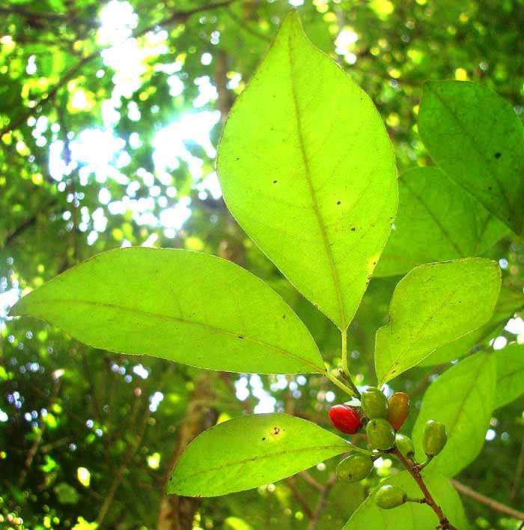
2 inches of clearance, enough for the berry cluster at (383, 439)? Return a boolean.
Answer: True
Check the length of the leaf midrib at (189, 323). No need to be exact. Tell me briefly.
Answer: It's about 3 inches long.
What's the span of the green leaf at (311, 174) along its longest direction? No need to be exact. Tell me briefly.
Answer: Roughly 3 inches at its longest.
